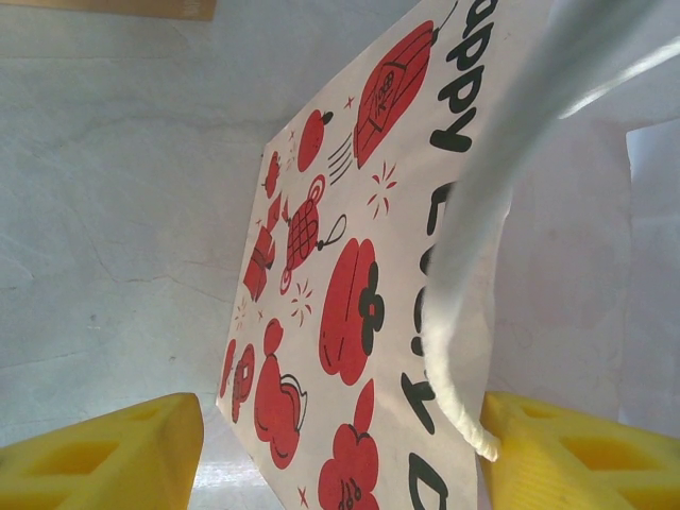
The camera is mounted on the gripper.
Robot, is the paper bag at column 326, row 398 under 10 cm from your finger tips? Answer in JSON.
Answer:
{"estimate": true}
